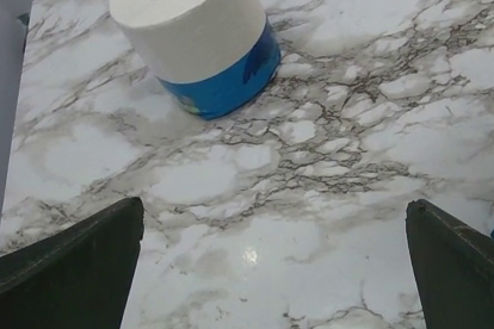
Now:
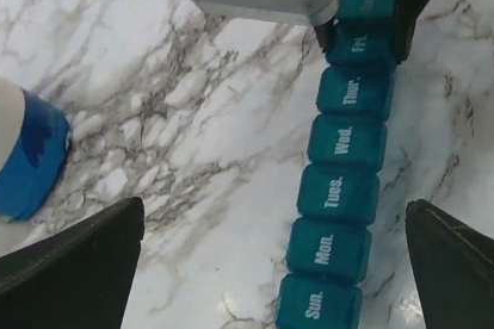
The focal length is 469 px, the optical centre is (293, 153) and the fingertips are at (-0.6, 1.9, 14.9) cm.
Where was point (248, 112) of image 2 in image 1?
[457, 139]
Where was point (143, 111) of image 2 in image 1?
[355, 84]
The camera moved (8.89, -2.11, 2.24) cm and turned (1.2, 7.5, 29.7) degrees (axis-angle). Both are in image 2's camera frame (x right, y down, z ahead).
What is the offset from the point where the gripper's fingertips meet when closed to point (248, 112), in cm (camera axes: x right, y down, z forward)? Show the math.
In image 1: (457, 139)
Lens distortion: small
Without the rotation = (457, 139) rotated by (-1.2, -7.5, -29.7) degrees = (368, 87)
Shift in x = 368 − 248 = 120 px
Pixels from centre = 368 − 293 = 75 px
Depth = (focal length × move right − pixels from centre × move ahead) ÷ shift = (469 × 8.89 − 75 × 2.24) ÷ 120 = (4169.41 − 168) ÷ 120 = 4001.41 ÷ 120 = 33.3 cm
Right of the camera = (x − centre x) × depth ÷ focal length = (248 − 293) × 33.3 ÷ 469 = -3.2 cm
Down from the camera = (y − centre y) × depth ÷ focal length = (112 − 153) × 33.3 ÷ 469 = -2.9 cm
From the fingertips = (right, down, depth) − fingertips = (-3.2, -2.9, 33.3) − (-0.6, 1.9, 14.9) = (-2.6, -4.8, 18.4) cm
Between the fingers? no
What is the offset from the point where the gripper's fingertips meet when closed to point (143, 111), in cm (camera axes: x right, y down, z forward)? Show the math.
In image 1: (355, 84)
Lens distortion: small
Without the rotation = (355, 84) rotated by (-1.2, -7.5, -29.7) degrees = (256, 88)
Shift in x = 256 − 143 = 113 px
Pixels from centre = 256 − 293 = -37 px
Depth = (focal length × move right − pixels from centre × move ahead) ÷ shift = (469 × 8.89 − (-37) × 2.24) ÷ 113 = (4169.41 − (-82.88)) ÷ 113 = 4252.29 ÷ 113 = 37.6 cm
Right of the camera = (x − centre x) × depth ÷ focal length = (143 − 293) × 37.6 ÷ 469 = -12.0 cm
Down from the camera = (y − centre y) × depth ÷ focal length = (111 − 153) × 37.6 ÷ 469 = -3.4 cm
From the fingertips = (right, down, depth) − fingertips = (-12.0, -3.4, 37.6) − (-0.6, 1.9, 14.9) = (-11.4, -5.3, 22.7) cm
Between the fingers? no
